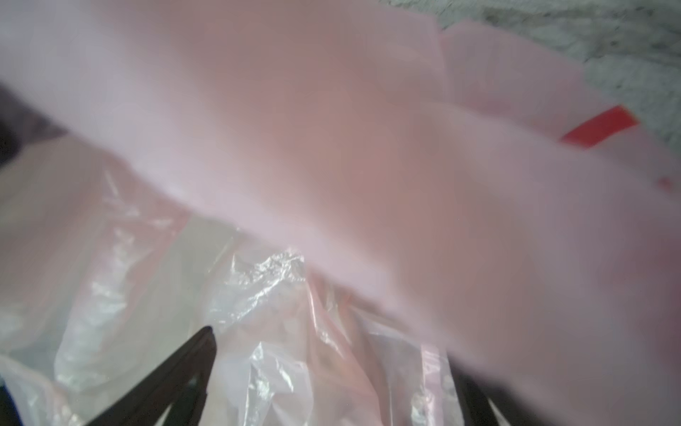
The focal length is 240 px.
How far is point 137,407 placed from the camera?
61mm

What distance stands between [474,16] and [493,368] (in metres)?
0.217

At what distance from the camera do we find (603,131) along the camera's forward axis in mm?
136

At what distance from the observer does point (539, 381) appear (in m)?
0.123

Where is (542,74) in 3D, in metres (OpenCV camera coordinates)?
(0.137, -0.080, 0.154)

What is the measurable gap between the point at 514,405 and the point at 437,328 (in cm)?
8.3

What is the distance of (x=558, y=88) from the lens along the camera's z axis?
0.149 metres

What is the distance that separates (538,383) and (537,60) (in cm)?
18.0

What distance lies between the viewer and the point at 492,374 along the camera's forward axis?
0.232 feet

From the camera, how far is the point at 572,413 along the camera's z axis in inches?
4.54

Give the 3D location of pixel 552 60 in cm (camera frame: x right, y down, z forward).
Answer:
(14.3, -8.7, 15.3)

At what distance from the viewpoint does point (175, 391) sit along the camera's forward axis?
0.073m

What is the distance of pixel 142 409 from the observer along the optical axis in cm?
6.1

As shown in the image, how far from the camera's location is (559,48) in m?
0.153

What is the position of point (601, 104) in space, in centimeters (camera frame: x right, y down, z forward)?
(15.8, -5.6, 13.9)
